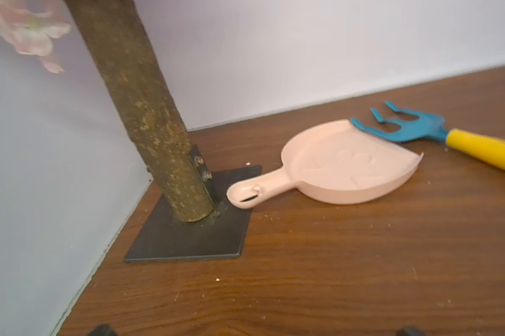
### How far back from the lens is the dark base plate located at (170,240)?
Its depth is about 332 millimetres.

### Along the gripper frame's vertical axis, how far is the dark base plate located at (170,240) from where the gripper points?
You'd move 130 millimetres down.

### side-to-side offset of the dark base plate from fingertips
Something like 94 millimetres to the left.

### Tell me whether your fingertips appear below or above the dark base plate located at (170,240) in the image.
In the image, the fingertips are below the dark base plate located at (170,240).

